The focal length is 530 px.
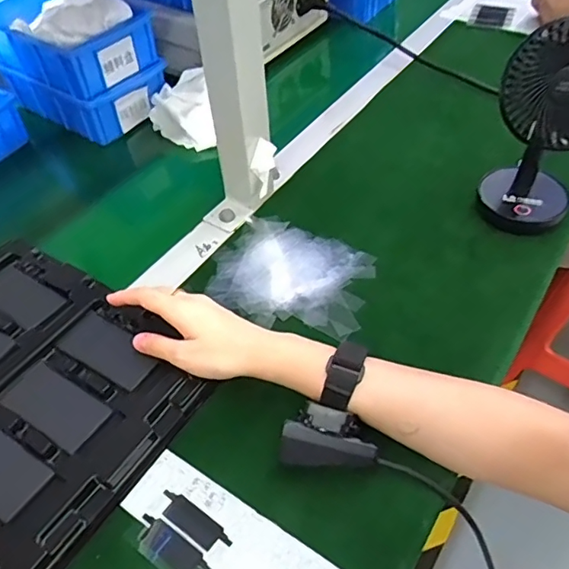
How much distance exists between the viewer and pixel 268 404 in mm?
411

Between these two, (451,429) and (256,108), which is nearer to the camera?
(451,429)

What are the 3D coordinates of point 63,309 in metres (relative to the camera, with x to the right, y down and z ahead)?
(-0.200, 0.023, 0.481)

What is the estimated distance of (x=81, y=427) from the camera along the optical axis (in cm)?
40.0

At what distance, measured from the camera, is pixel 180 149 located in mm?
708

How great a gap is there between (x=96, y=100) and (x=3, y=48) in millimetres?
152

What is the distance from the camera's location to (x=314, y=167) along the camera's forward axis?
644 millimetres

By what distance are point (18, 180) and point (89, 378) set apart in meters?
0.410

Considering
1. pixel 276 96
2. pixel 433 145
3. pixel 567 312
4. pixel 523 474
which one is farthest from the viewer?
pixel 567 312

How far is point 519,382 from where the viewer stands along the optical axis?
1.477 meters

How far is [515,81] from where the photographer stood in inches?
21.04

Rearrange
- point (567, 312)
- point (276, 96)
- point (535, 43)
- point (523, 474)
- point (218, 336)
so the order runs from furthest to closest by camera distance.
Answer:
point (567, 312), point (276, 96), point (535, 43), point (218, 336), point (523, 474)

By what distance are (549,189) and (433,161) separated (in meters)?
0.175

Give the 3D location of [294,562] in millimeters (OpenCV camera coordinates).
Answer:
(7, 189, 349)

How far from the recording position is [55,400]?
0.418 metres

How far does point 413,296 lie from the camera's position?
0.523 meters

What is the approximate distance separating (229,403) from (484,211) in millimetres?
346

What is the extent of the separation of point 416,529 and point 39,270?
411mm

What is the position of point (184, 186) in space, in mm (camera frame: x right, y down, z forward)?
(-144, -141, 777)

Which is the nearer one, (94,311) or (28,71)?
(94,311)

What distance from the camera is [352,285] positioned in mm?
521

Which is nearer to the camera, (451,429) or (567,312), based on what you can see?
(451,429)

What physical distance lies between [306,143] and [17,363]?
0.431 metres
